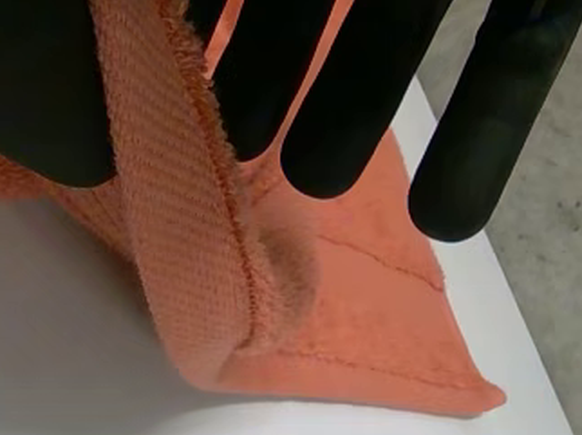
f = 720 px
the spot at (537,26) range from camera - 0.119 metres
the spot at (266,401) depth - 0.225 metres
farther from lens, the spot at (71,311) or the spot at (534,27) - the spot at (71,311)
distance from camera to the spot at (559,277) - 0.584 metres
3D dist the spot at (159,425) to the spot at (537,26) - 0.129 metres
